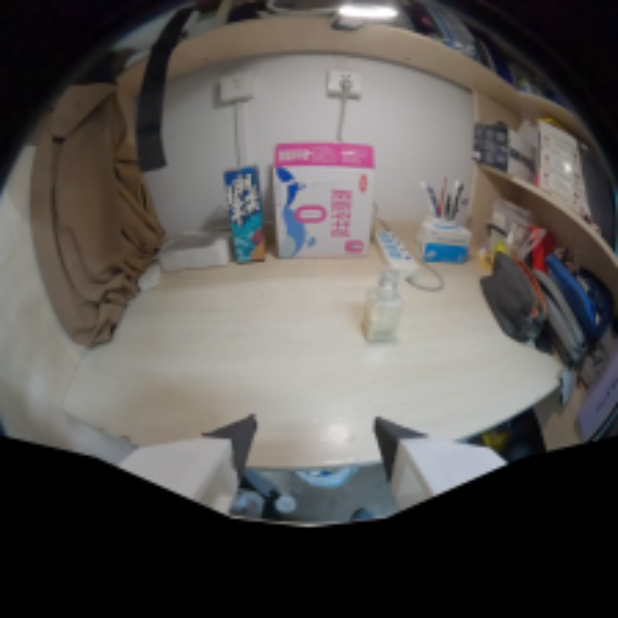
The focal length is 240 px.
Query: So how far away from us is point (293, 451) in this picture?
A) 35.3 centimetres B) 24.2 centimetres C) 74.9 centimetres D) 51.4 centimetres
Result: B
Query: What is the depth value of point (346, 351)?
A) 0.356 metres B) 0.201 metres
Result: A
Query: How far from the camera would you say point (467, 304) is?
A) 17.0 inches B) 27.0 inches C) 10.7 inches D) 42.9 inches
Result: A
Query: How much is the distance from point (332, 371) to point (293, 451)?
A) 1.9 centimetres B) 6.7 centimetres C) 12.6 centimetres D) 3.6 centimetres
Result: C
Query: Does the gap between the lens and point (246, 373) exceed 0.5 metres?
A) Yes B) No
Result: B
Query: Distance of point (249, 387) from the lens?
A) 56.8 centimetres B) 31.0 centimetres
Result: B
